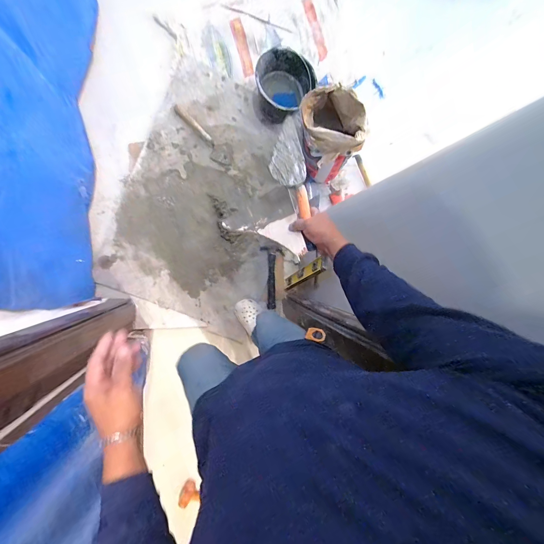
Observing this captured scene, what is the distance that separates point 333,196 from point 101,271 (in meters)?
1.145

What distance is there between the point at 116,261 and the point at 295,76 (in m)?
1.143

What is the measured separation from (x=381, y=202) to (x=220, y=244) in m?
0.737

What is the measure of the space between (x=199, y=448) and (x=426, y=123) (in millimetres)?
1531

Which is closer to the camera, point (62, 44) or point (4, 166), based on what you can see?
point (4, 166)

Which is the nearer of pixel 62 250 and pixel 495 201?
pixel 495 201

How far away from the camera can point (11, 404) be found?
51.6 cm

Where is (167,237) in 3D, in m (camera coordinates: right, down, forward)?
(-0.477, -0.156, 1.255)

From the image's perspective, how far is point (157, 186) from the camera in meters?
1.227

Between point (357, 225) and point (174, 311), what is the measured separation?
0.887 m

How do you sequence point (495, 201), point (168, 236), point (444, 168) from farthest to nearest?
point (168, 236)
point (444, 168)
point (495, 201)

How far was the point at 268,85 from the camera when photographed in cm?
124.0

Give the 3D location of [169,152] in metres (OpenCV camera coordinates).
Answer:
(-0.461, -0.537, 1.234)

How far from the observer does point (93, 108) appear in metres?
1.240

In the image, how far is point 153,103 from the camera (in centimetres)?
134.5

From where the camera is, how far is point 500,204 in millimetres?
503

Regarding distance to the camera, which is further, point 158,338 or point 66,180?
point 158,338

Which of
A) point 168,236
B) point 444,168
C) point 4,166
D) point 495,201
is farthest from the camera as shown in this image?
point 168,236

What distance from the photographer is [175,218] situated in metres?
1.257

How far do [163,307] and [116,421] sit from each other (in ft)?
3.151

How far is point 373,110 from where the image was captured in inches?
60.20

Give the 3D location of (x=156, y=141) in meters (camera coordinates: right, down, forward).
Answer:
(-0.513, -0.579, 1.217)

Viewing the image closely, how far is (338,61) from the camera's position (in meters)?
1.416
